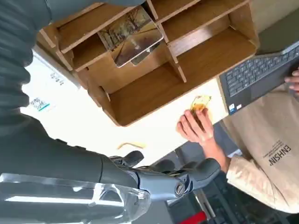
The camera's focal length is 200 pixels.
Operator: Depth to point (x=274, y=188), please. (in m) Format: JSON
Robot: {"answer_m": 0.683}
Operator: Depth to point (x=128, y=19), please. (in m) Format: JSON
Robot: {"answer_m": 0.211}
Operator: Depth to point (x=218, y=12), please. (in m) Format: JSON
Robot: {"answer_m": 0.221}
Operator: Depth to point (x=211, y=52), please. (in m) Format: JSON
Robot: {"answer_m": 0.268}
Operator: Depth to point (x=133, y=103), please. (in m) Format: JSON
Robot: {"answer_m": 0.282}
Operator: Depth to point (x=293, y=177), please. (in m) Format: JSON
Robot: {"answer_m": 0.655}
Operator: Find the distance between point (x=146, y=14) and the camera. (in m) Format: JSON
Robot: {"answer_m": 0.208}
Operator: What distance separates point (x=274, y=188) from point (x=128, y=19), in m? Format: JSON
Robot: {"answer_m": 0.759}
